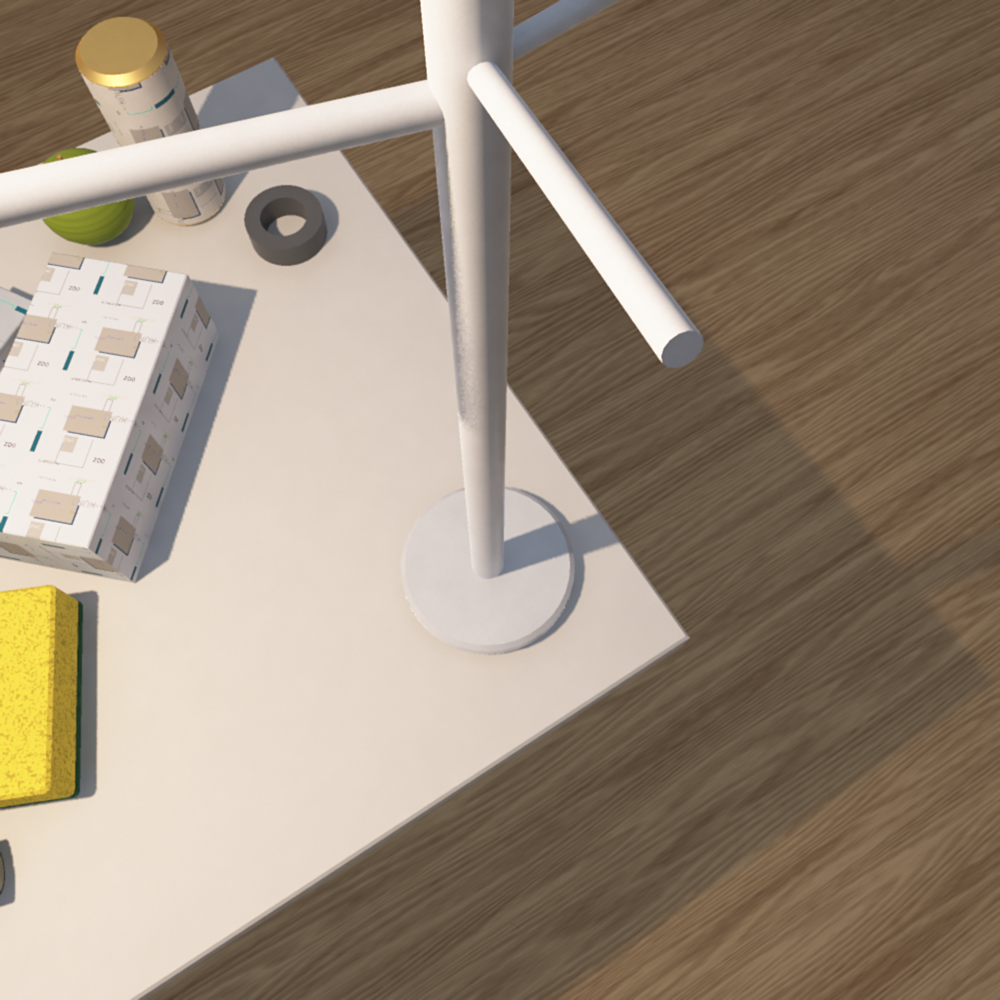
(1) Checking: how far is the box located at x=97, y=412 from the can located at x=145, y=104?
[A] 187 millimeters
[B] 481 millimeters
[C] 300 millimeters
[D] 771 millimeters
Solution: [A]
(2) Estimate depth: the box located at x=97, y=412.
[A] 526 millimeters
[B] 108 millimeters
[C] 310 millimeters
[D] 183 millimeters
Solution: [A]
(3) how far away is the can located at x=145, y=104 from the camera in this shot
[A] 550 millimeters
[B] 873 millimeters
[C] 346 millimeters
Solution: [A]
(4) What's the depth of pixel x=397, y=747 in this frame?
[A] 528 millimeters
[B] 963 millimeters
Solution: [A]
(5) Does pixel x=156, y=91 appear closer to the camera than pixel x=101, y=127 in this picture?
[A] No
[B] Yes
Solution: [B]
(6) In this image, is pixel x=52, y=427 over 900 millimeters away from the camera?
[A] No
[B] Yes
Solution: [A]
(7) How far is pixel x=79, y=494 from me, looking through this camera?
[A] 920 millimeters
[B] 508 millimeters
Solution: [B]
